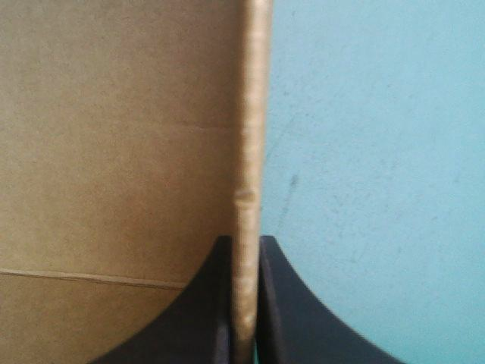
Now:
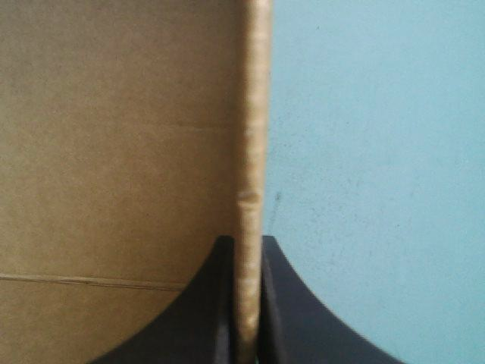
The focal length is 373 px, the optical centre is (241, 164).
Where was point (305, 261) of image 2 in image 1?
[322, 258]
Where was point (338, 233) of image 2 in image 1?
[363, 226]
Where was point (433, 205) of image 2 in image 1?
[479, 194]
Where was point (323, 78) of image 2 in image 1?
[359, 27]
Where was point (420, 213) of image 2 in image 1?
[463, 203]
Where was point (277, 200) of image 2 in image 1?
[293, 185]
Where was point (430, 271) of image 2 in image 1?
[467, 271]
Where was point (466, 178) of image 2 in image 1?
out of view
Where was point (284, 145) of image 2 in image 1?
[304, 117]
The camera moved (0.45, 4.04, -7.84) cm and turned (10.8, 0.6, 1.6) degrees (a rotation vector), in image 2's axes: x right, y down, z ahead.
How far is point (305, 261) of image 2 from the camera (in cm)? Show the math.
Match in image 1: (322, 258)
Lens distortion: small
With the camera's turn undone = (322, 258) rotated by (-10.8, -0.6, -1.6) degrees = (327, 335)
Disparity in y = 335 - 261 = 74 px
Pixels from centre = 335 - 164 = 171 px
Depth = (focal length * move down - pixels from centre * move ahead) / disparity = (373 * 4.04 - 171 * (-7.84)) / 74 = (1506.92 - (-1340.64)) / 74 = 2847.56 / 74 = 38.5 cm
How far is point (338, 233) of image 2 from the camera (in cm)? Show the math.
Match in image 1: (363, 226)
Lens distortion: small
With the camera's turn undone = (363, 226) rotated by (-10.8, -0.6, -1.6) degrees = (367, 298)
Disparity in y = 298 - 233 = 65 px
Pixels from centre = 298 - 164 = 134 px
Depth = (focal length * move down - pixels from centre * move ahead) / disparity = (373 * 4.04 - 134 * (-7.84)) / 65 = (1506.92 - (-1050.56)) / 65 = 2557.48 / 65 = 39.3 cm
